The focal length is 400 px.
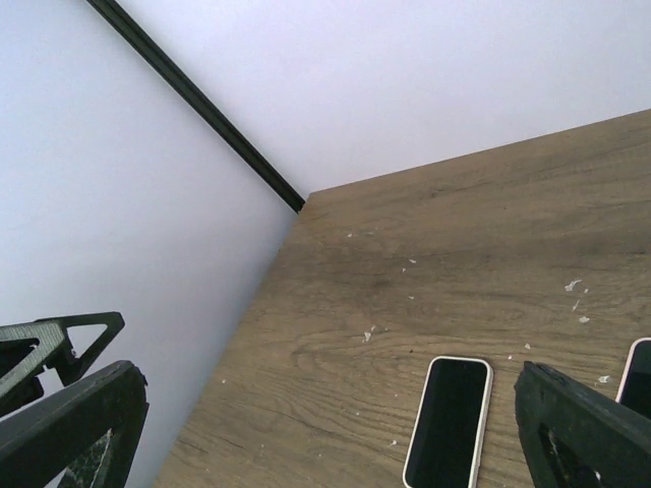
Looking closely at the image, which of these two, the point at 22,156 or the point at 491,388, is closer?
the point at 491,388

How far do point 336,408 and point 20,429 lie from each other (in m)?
0.531

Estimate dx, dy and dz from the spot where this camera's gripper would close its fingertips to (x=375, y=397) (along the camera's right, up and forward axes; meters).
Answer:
(0.067, -0.167, 0.425)

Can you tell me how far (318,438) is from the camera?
0.535 m

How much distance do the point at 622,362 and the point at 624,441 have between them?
402 millimetres

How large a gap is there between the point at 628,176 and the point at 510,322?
241 mm

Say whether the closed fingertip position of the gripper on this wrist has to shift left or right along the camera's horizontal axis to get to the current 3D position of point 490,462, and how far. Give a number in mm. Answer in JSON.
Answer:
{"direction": "right", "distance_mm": 165}

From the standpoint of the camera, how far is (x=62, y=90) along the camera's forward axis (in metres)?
0.700

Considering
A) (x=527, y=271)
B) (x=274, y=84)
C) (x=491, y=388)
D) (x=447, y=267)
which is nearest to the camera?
(x=491, y=388)

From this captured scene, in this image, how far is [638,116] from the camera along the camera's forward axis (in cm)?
53.9

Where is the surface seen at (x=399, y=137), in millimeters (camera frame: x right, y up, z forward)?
(144, 203, 756)

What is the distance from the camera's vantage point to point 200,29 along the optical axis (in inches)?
28.95

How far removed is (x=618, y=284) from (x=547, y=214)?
0.140m

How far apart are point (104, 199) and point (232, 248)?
0.286 meters

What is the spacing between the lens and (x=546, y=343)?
42.9 cm

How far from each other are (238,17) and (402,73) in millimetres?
300

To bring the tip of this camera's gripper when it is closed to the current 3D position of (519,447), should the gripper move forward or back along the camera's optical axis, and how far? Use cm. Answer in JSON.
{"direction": "forward", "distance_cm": 28.9}

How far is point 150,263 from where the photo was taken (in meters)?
0.783

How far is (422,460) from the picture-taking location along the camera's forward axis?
16.70 inches

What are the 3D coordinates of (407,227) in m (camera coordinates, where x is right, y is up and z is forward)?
(0.147, 0.029, 0.698)

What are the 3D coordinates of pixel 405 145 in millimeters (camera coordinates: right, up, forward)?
(158, 190, 766)

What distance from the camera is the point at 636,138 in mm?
519

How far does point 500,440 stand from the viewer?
1.305ft

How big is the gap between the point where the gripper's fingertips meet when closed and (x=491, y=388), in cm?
40.7

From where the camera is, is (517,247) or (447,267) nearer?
(517,247)

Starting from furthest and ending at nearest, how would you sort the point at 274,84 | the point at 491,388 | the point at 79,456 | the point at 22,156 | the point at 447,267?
the point at 274,84, the point at 22,156, the point at 447,267, the point at 491,388, the point at 79,456

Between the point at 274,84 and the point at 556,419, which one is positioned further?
the point at 274,84
